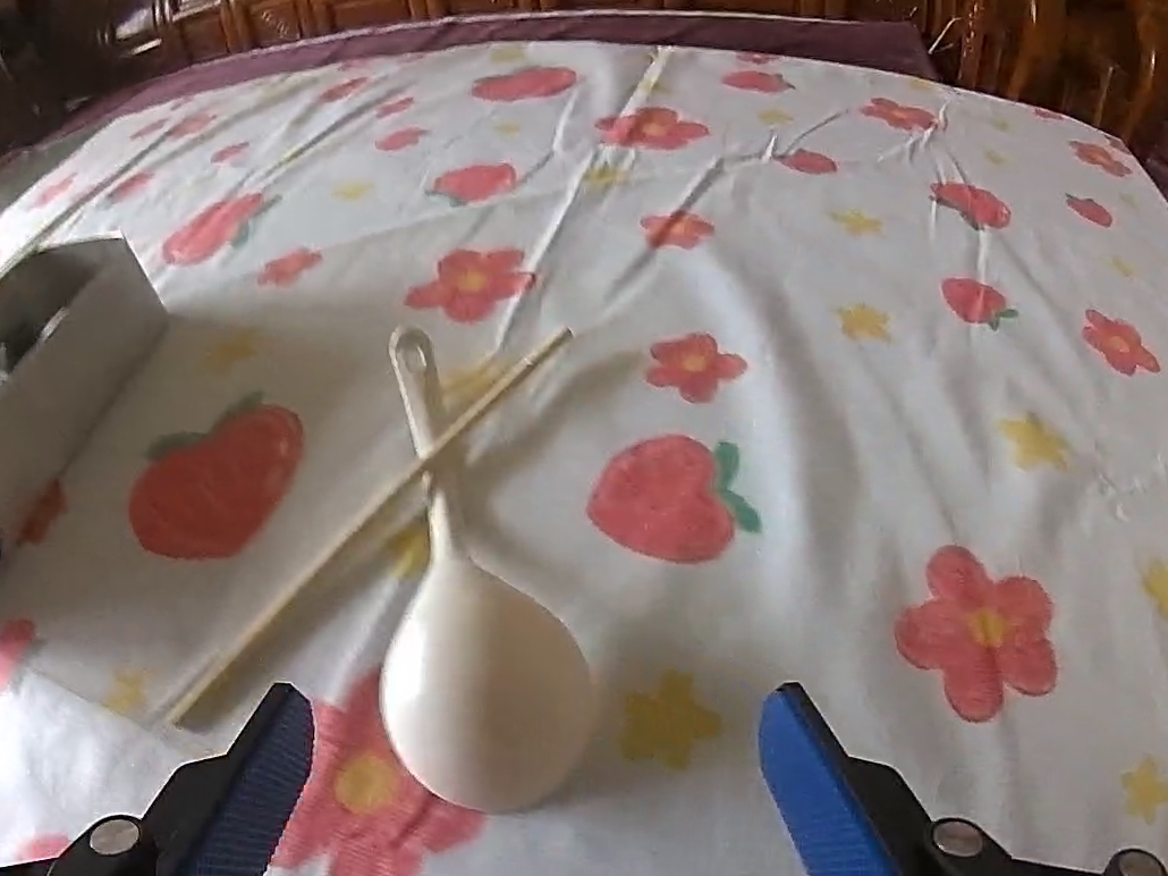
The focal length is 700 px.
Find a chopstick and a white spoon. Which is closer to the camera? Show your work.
Chopstick: pixel (460, 429), depth ≈ 23.9 cm
White spoon: pixel (485, 680), depth ≈ 16.6 cm
Compare the depths: 16.6 < 23.9
Answer: white spoon
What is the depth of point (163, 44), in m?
1.225
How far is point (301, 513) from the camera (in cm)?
23.3
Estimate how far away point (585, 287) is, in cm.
28.3
